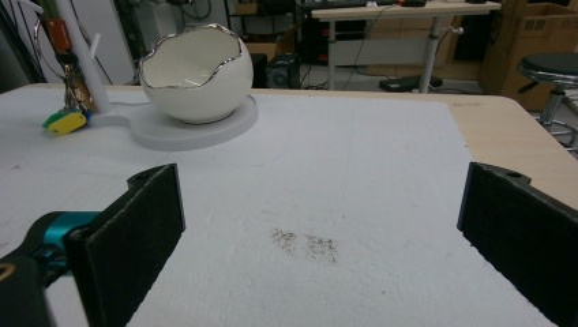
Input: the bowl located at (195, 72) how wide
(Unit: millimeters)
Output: 125 mm
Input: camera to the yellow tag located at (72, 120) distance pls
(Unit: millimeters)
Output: 395 mm
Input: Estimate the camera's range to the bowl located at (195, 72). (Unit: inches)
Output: 16.2 in
